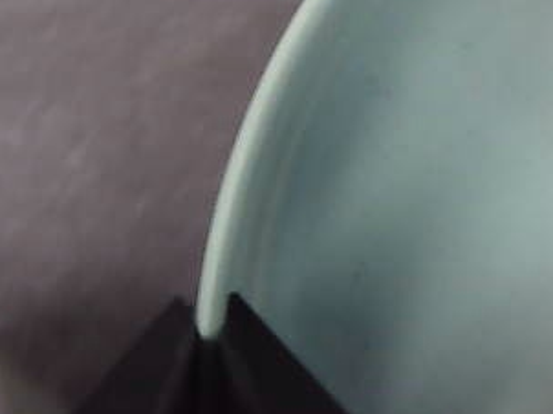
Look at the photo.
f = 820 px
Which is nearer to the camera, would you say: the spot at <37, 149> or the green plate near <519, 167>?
The green plate near <519, 167>
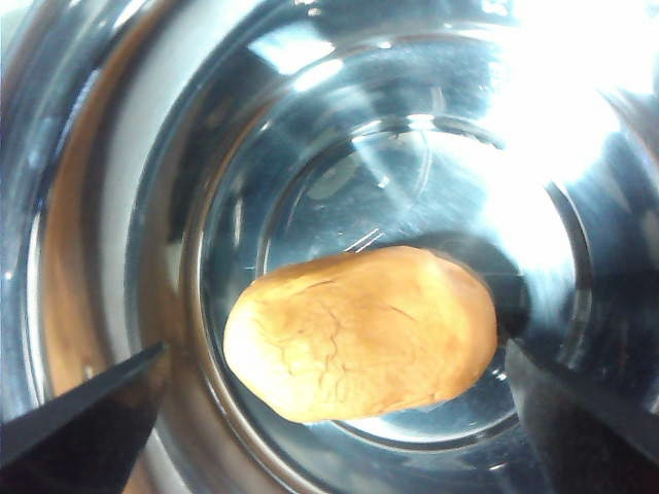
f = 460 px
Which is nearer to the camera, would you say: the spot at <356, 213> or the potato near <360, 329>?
The potato near <360, 329>
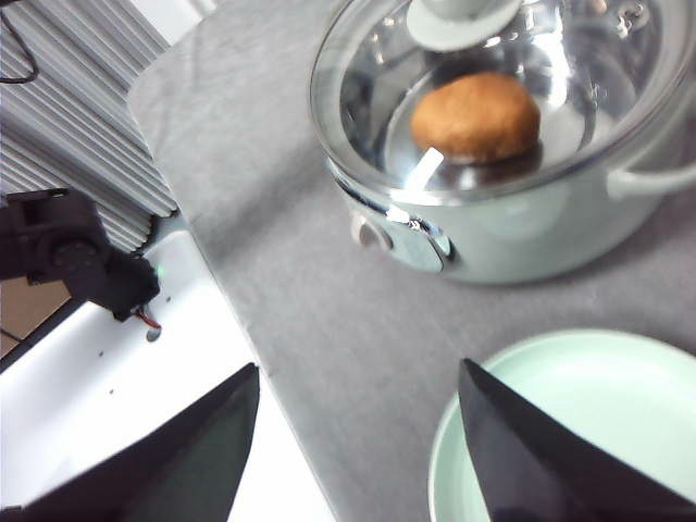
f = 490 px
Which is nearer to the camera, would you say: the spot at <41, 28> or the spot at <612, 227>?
The spot at <612, 227>
